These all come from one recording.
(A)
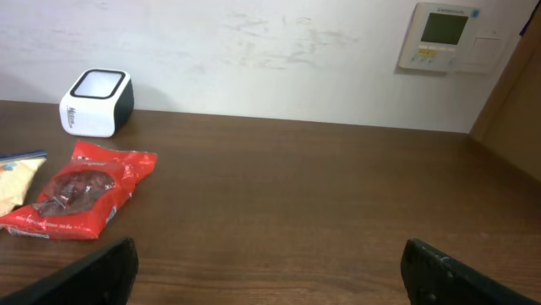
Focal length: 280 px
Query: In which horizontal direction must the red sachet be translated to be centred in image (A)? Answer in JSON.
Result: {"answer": "right"}
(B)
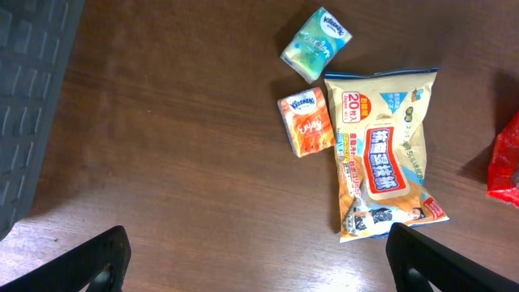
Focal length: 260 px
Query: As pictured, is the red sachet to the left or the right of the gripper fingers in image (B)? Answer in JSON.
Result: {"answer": "right"}
